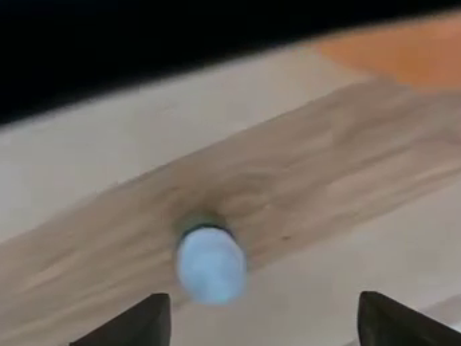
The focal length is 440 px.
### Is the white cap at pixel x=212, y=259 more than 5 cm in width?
No.

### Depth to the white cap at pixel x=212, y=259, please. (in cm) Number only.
12

